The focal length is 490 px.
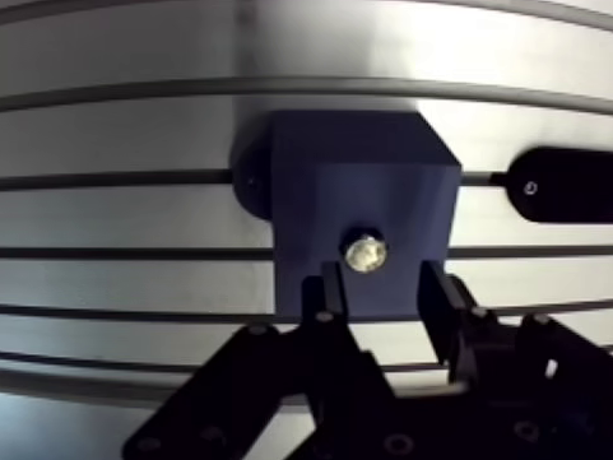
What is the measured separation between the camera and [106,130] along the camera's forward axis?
0.242 metres

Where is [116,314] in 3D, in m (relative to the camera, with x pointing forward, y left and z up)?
(0.311, 0.129, -0.057)

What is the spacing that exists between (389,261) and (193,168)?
4.64 inches

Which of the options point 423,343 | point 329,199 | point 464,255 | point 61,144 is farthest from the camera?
point 423,343

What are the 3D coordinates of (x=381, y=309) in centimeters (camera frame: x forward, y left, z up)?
(21.5, -3.3, -3.5)

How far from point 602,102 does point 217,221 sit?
0.785 feet

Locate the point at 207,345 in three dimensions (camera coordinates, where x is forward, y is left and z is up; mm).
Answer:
(321, 67, -79)

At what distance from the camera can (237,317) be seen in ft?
1.032

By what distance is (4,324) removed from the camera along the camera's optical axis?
0.310m

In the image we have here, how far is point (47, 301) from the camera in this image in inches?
11.79

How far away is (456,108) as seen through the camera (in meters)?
0.242

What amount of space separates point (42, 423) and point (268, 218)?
0.285 meters

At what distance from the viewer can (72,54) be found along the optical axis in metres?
0.218

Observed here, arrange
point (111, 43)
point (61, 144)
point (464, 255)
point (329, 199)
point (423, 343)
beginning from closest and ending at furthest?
point (329, 199)
point (111, 43)
point (61, 144)
point (464, 255)
point (423, 343)

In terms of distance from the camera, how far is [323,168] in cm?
18.2

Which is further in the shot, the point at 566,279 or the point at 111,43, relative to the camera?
the point at 566,279

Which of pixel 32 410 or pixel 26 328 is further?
pixel 32 410

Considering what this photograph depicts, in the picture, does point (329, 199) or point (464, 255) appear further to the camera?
point (464, 255)

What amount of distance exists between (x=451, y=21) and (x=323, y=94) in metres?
0.076

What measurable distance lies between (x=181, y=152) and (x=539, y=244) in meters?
0.224

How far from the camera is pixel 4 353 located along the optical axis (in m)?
0.330

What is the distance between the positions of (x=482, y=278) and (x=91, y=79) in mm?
259

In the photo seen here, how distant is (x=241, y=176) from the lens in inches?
9.68
